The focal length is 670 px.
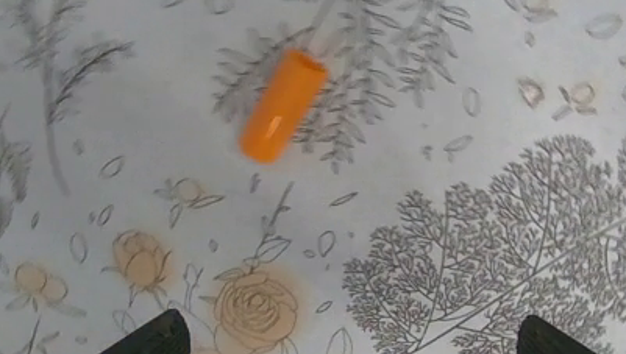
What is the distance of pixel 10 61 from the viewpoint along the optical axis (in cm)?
19.9

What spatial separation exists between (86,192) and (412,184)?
98mm

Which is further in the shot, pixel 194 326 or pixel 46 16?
pixel 194 326

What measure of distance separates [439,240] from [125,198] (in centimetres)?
9.5

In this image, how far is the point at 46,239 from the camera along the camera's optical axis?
0.711 ft

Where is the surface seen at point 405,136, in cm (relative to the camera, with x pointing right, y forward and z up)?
(2.6, 18.9, 1.1)

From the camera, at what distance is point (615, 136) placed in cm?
18.0

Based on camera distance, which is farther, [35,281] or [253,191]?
[35,281]

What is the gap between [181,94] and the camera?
0.639 feet

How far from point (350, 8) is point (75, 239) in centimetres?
11.1

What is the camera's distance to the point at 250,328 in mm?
216

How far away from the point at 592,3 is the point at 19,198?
6.88 inches

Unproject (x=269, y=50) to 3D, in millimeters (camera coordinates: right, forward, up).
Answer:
(-11, 187, 34)

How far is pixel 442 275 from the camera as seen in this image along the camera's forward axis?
20.1 centimetres

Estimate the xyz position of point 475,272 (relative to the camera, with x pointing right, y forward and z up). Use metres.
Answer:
(0.049, 0.199, -0.029)

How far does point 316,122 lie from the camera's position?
0.192 m

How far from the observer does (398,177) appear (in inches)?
7.60

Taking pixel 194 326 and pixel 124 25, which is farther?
pixel 194 326

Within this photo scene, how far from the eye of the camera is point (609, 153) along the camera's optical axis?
182 mm

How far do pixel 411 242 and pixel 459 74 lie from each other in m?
0.051

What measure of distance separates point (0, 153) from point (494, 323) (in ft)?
0.521
